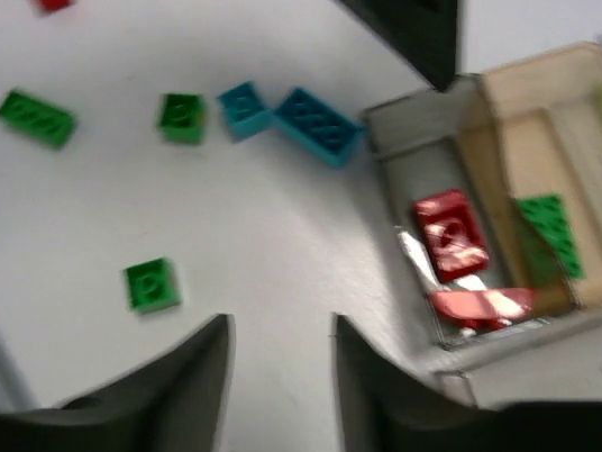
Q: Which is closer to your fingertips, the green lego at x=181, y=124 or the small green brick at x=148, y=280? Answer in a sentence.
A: The closer one is the small green brick.
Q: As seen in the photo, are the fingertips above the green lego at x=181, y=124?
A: No.
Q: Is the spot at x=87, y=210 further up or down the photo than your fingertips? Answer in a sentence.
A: In the photo, the spot at x=87, y=210 appears further up.
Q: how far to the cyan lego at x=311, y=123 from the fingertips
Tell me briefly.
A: 22.8 cm from the fingertips.
